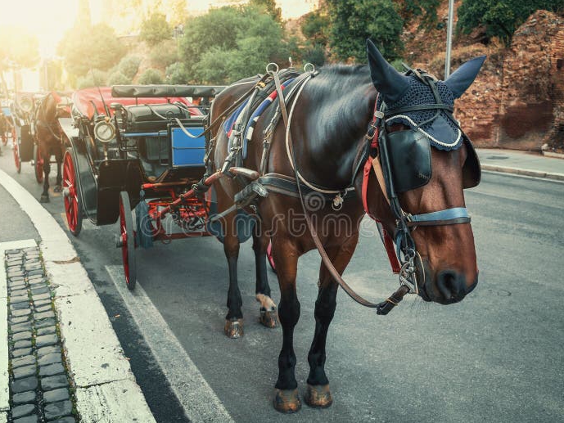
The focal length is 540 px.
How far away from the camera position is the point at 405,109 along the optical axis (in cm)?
233

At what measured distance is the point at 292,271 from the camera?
3339mm

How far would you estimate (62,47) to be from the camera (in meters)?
66.4

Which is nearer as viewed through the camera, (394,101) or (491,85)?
(394,101)

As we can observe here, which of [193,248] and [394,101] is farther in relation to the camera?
[193,248]

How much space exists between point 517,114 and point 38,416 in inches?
764

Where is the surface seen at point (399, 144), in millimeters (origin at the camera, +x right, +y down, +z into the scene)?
(500, -287, 2309)

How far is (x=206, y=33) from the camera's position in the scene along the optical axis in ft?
139

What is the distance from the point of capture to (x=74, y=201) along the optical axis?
7.10 metres

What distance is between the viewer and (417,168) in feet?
7.39

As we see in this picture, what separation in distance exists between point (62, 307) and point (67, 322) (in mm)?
350

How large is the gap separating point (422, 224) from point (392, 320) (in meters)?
2.56

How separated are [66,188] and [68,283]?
253cm

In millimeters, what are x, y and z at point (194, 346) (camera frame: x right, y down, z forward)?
(-685, 1056, 4162)

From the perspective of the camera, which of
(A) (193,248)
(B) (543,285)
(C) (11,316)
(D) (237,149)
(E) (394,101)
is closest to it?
(E) (394,101)

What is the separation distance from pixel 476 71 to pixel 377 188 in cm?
73

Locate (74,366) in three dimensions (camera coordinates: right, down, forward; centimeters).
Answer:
(-145, 108, 369)

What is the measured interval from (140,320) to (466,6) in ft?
71.6

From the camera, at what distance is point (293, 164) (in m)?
3.09

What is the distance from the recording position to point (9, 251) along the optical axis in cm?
628

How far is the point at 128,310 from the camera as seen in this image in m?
4.79

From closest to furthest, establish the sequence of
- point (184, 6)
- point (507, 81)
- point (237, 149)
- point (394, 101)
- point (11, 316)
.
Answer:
point (394, 101) → point (237, 149) → point (11, 316) → point (507, 81) → point (184, 6)

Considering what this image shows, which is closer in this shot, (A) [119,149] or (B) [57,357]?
(B) [57,357]
